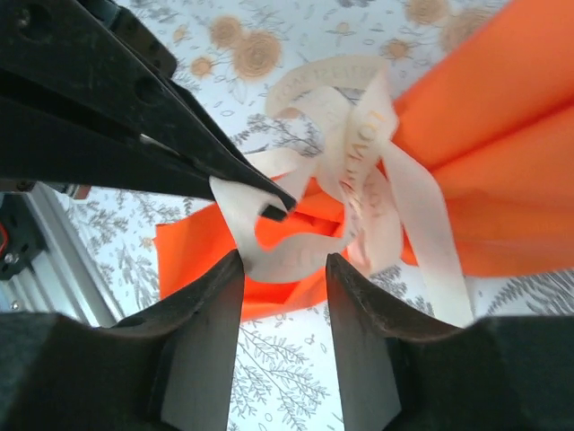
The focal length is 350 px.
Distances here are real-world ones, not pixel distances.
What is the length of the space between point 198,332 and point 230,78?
28.8 centimetres

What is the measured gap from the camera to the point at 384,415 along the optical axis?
0.220ft

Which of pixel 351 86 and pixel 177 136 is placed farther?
pixel 351 86

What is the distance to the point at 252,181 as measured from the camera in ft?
0.458

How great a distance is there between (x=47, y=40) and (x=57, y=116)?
19 mm

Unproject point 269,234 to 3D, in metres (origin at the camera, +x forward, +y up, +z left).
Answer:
(0.234, -0.014, 0.013)

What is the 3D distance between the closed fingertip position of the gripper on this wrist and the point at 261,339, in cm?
16.8

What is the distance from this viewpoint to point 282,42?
0.306 m

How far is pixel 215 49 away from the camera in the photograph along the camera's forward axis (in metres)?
0.327

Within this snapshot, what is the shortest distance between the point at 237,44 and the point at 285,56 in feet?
0.165

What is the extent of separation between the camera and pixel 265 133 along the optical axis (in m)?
0.304

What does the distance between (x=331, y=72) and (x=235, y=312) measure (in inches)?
9.02

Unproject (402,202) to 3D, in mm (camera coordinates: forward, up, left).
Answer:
(199, 7, -64)

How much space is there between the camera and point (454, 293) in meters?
0.240

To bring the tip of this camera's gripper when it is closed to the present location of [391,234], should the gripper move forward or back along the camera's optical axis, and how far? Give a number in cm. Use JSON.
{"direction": "forward", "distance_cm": 6.3}

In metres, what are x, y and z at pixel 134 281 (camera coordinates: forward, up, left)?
(0.336, -0.064, 0.148)

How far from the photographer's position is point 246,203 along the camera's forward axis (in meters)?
0.139

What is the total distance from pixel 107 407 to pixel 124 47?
0.088m

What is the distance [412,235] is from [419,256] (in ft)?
0.064

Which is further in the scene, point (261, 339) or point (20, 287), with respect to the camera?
point (20, 287)

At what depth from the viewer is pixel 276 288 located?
0.754 ft

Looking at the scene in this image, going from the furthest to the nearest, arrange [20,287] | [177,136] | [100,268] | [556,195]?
[20,287] > [100,268] > [556,195] > [177,136]

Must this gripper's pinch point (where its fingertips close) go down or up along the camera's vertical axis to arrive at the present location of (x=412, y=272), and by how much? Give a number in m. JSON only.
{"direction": "down", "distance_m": 0.024}

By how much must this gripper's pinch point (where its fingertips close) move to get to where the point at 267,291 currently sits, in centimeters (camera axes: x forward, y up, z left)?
(8.2, -3.1, 1.2)

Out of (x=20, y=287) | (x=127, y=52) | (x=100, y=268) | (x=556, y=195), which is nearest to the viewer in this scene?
(x=127, y=52)

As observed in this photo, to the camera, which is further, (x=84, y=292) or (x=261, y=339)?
(x=84, y=292)

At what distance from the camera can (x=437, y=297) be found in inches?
9.60
